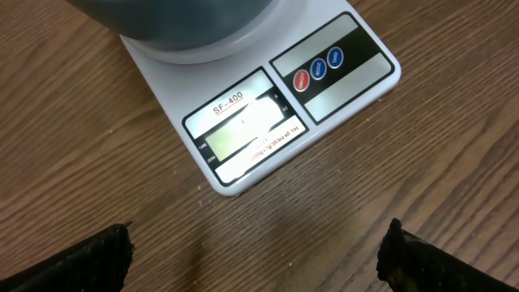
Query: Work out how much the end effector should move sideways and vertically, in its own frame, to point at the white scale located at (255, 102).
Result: Left by 3 mm and up by 20 mm.
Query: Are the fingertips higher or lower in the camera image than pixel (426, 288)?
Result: Higher.
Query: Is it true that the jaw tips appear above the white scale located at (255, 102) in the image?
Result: No.
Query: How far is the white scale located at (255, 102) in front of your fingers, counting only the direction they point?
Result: 103 mm.
